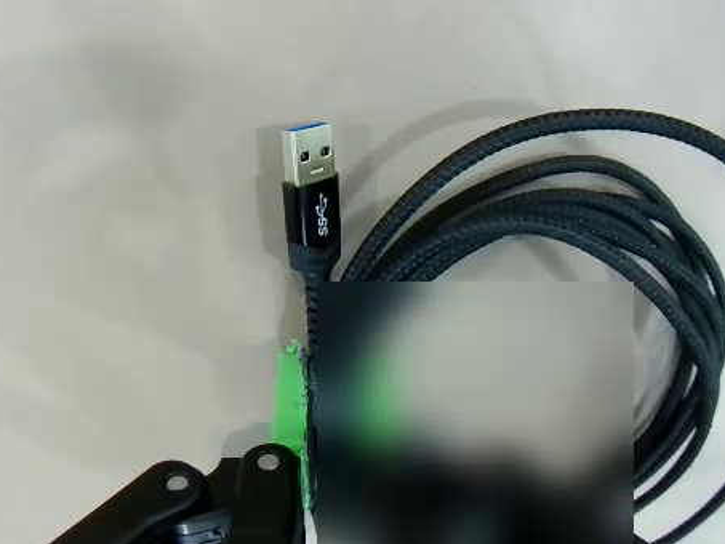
| depth at the USB plug seen at <312, 183> (millimetres) | 128 |
| nearer of the spot at <269, 338> and the spot at <354, 330> | spot at <354, 330> |
| deeper object, the spot at <368, 196> vs the spot at <234, 399> | spot at <234, 399> |
| the spot at <197, 327> depth from viewpoint (millimetres) | 154 |
| the USB plug seen at <312, 183> ↔ the spot at <368, 196> distance (millimetres) | 19 |
| the spot at <168, 119> camera range (millimetres) | 131 |
| the spot at <16, 317>–the spot at <234, 399> distance (millimetres) | 70 |
